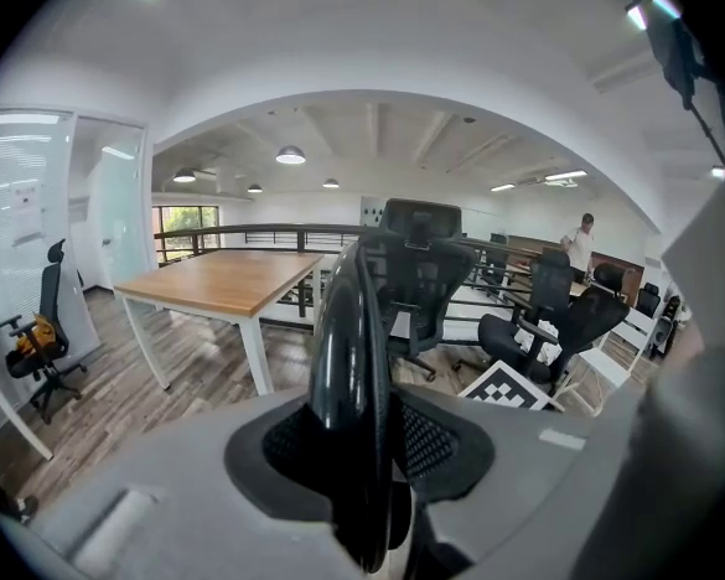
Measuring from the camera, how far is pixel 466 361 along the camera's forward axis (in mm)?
1342

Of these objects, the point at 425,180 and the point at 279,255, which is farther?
the point at 425,180

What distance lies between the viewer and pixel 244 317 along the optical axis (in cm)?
54.4

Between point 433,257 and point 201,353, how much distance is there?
1.84 metres

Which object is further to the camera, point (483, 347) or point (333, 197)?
point (333, 197)

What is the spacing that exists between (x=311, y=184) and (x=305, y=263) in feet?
18.60

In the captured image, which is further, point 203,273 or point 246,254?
point 246,254

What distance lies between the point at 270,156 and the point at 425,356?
707.7 cm

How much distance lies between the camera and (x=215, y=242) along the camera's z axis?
17.157ft

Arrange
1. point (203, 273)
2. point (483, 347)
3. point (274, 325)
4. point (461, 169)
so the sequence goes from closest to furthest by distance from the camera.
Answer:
point (203, 273) → point (483, 347) → point (274, 325) → point (461, 169)

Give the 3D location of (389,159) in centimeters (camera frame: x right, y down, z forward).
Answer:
(90.8, -422.6, 531.2)

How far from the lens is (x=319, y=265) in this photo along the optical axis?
1.44 m

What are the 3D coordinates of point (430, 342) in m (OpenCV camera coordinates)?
(0.390, 0.299, 1.012)

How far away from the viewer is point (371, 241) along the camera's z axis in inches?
31.29

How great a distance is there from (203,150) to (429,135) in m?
6.12

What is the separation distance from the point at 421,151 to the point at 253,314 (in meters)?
6.55

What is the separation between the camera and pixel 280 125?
11.507ft

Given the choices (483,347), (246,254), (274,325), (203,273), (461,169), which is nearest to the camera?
(203,273)

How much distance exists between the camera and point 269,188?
5529mm

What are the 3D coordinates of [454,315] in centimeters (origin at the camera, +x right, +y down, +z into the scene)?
(97.4, 26.7, 186.7)

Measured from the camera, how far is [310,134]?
4148 mm

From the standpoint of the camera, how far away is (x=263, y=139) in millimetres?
3800

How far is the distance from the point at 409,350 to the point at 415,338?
0.245 ft
